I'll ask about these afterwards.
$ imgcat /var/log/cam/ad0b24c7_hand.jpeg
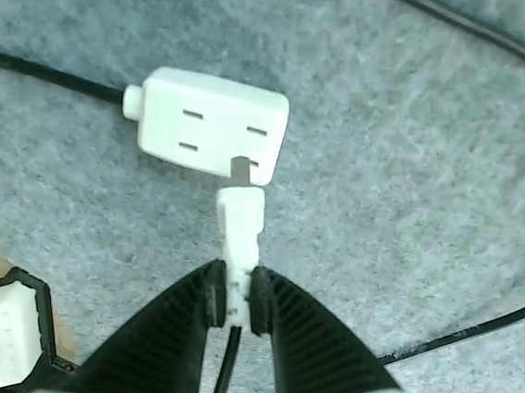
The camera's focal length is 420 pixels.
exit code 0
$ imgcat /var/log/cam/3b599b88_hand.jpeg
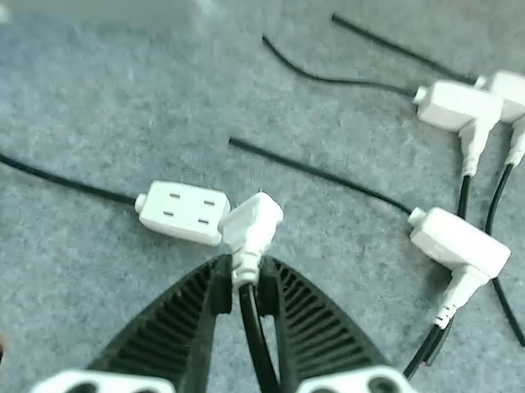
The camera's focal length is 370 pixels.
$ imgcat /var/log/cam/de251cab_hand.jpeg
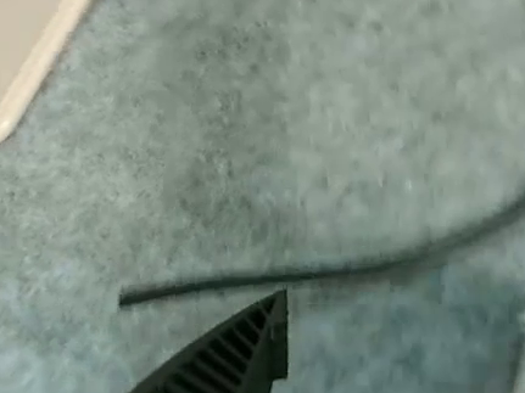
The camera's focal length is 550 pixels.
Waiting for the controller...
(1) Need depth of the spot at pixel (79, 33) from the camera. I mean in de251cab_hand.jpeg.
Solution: Roughly 15.7cm.
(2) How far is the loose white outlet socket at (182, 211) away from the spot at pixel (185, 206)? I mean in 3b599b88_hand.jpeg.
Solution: Roughly 0.3cm.
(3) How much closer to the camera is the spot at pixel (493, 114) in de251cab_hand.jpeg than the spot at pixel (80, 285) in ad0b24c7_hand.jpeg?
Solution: 8.9cm.
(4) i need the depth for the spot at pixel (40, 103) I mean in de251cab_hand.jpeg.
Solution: Roughly 15.6cm.
